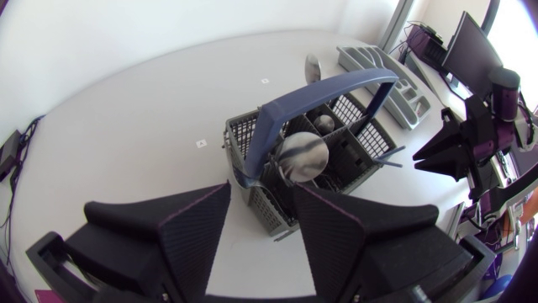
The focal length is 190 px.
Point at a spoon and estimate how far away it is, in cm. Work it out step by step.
Location: (303, 156)
Edge pixels: (278, 163), (328, 149)
Size in pixels = √((328 - 278)² + (163 - 149)²) = 52 px
True size ≈ 4.6 cm
Distance from the camera = focal length × true size / size in pixels = 190 × 4.6 / 52 = 16.8 cm
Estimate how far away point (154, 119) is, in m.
0.365
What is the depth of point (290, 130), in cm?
29.6
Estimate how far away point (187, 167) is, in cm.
31.6
